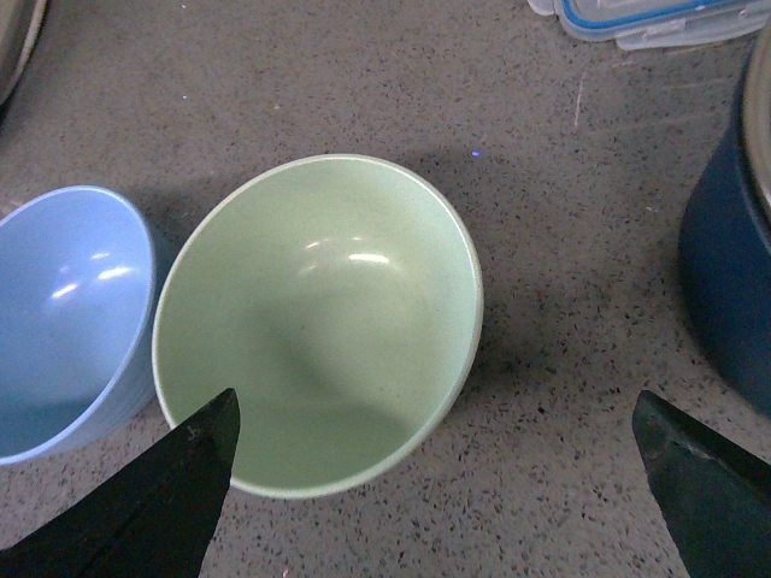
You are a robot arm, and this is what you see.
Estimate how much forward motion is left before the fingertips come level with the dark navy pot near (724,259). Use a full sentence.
The axial distance from the jaws to the dark navy pot near (724,259) is 5.8 centimetres.
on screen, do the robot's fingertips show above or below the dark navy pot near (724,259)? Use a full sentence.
In the 2D image, the robot's fingertips are below the dark navy pot near (724,259).
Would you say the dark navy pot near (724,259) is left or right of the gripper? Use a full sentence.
From the hand's current position, the dark navy pot near (724,259) is to the right.
